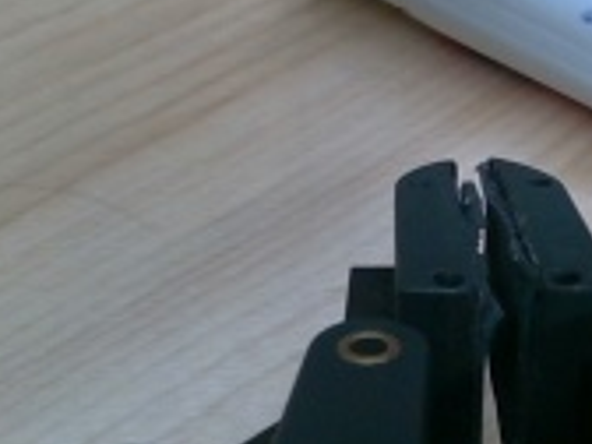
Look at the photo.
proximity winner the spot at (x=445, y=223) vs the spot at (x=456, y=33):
The spot at (x=445, y=223).
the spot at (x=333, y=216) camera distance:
13.8 cm.
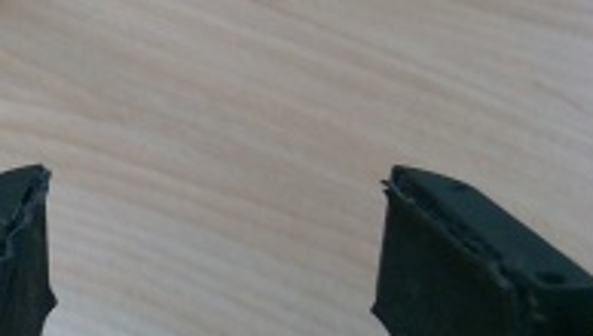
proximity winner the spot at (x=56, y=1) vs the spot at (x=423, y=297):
The spot at (x=423, y=297).
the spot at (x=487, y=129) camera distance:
24.9 cm.
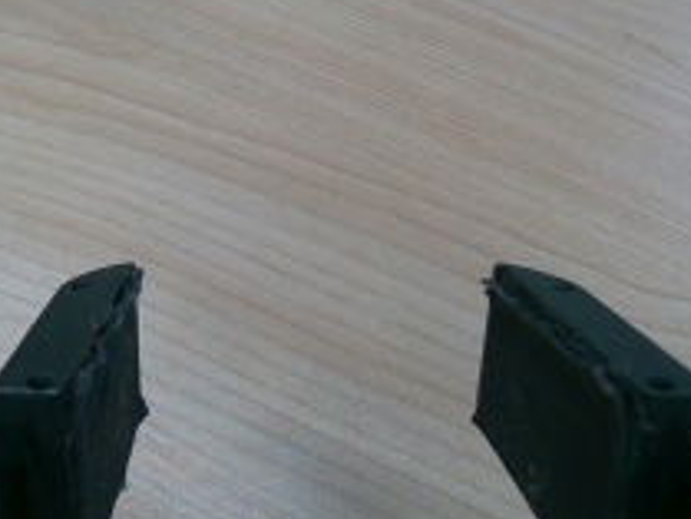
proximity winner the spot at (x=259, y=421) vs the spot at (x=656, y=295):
The spot at (x=259, y=421).
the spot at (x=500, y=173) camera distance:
19.4 cm.
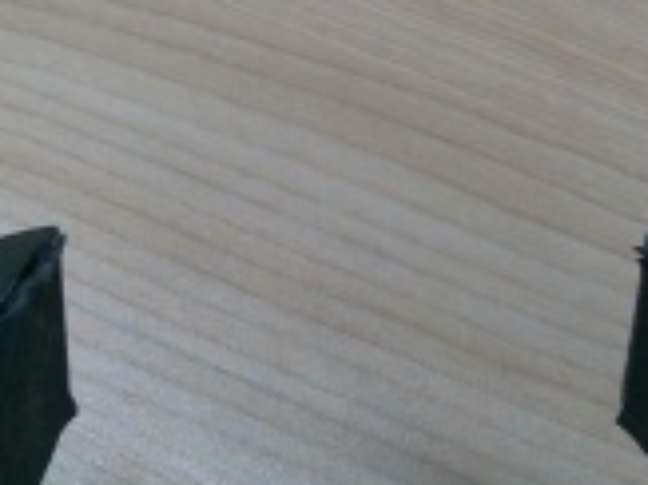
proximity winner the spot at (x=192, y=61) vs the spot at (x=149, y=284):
The spot at (x=149, y=284).
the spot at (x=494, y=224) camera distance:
15.7 cm.
